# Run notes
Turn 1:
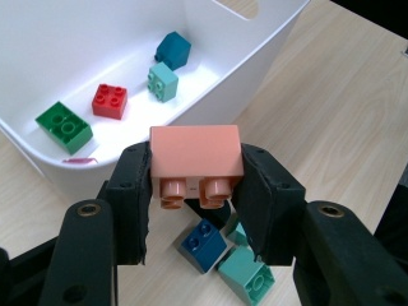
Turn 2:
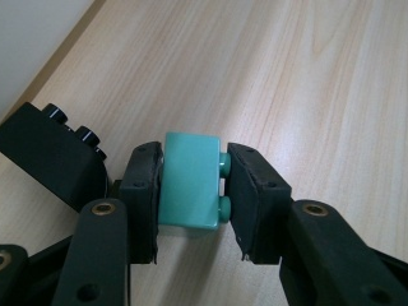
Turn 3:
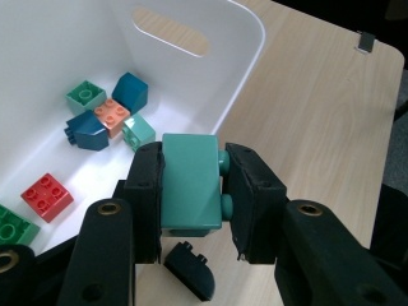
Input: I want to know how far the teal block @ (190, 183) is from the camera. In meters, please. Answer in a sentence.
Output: That's 0.083 m.
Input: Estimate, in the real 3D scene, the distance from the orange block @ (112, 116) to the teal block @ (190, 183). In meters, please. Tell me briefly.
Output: Roughly 0.228 m in a straight line.
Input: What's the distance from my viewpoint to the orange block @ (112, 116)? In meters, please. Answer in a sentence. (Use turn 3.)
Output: I'd say 0.295 m.
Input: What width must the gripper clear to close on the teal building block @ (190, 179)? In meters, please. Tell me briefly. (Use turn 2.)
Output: 0.017 m wide.
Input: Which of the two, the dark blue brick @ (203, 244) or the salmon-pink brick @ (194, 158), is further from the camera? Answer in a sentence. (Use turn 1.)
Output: The dark blue brick, it's more distant.
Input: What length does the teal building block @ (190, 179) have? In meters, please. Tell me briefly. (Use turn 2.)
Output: around 0.029 m
